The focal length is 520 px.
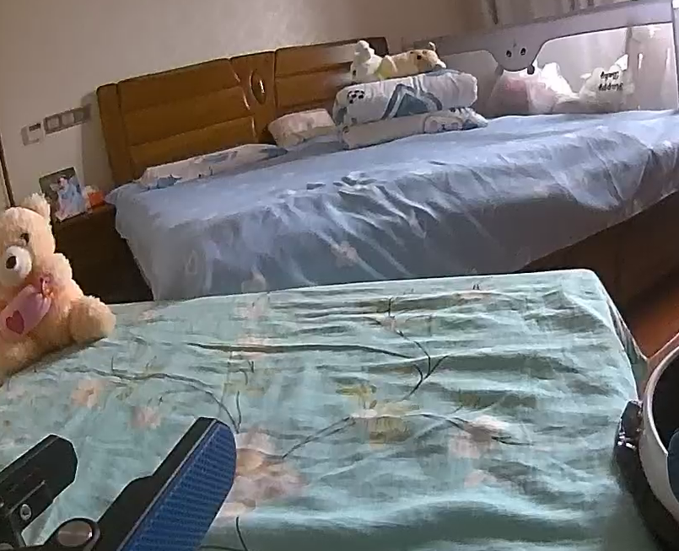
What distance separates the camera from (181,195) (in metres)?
1.610

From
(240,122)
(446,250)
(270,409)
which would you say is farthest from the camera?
(240,122)

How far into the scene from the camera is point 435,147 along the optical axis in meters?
1.471

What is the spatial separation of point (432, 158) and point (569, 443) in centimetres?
94.0

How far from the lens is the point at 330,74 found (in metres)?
2.979

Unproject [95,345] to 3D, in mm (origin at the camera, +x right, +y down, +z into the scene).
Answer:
(-326, 90, 630)

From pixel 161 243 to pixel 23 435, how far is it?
0.549m

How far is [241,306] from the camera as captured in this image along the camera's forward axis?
649 mm

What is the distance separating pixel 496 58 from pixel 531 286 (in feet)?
7.372

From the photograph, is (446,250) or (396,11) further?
(396,11)

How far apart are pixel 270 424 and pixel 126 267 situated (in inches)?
86.78

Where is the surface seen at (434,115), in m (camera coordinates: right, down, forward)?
(0.368, -0.647, 1.999)

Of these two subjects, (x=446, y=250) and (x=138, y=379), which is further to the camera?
(x=446, y=250)

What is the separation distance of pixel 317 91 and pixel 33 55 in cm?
169.5

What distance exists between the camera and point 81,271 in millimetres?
2266

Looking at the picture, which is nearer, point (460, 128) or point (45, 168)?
point (460, 128)

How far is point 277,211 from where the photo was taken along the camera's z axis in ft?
2.778

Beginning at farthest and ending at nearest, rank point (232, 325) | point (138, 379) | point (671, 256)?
point (671, 256), point (232, 325), point (138, 379)

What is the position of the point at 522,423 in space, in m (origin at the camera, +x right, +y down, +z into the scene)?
(0.116, 0.097, 0.313)

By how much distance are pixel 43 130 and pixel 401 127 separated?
6.140 ft

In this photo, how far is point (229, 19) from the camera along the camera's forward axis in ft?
8.846

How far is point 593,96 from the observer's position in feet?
6.293

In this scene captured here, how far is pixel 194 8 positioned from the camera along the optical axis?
2.591m
